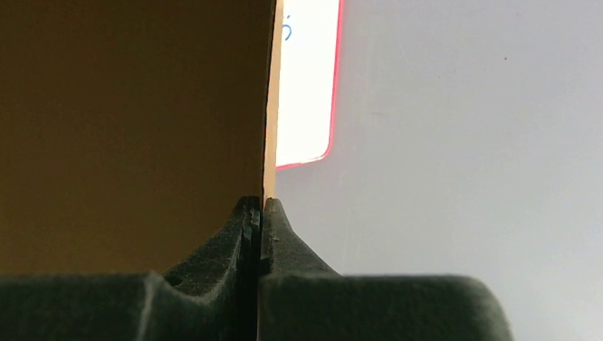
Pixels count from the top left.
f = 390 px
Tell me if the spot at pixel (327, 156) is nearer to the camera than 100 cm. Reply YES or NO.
YES

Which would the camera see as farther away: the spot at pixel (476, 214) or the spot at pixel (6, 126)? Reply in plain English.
The spot at pixel (476, 214), by depth.

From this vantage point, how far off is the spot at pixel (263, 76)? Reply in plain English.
The depth is 17.4 cm.

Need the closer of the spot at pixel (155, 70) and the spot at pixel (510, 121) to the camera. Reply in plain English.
That's the spot at pixel (155, 70).

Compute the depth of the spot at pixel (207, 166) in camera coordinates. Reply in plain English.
18.7 cm or so.

